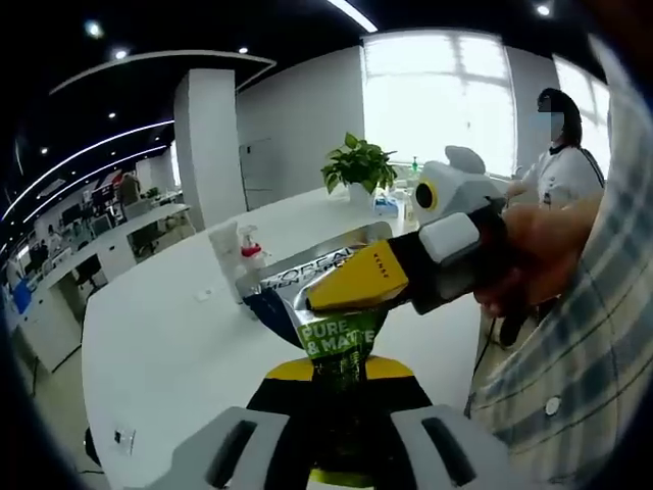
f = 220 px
How much larger is the depth of the spot at pixel [249, 148] than that of the white table located at [163, 337] in m? A rough figure will do. Answer in JSON.
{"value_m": 2.7}
Give me the depth of the spot at pixel [203, 207]. (in m) A rough figure will do. Answer in JSON.
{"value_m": 2.3}
Estimate depth: the spot at pixel [322, 197]. (in m) A rough figure will do. Answer in JSON.
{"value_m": 1.3}
How much more distant from the viewpoint is the spot at pixel [299, 196] than the spot at pixel [206, 417] in m? A rough figure will do. Answer in JSON.
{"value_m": 1.2}
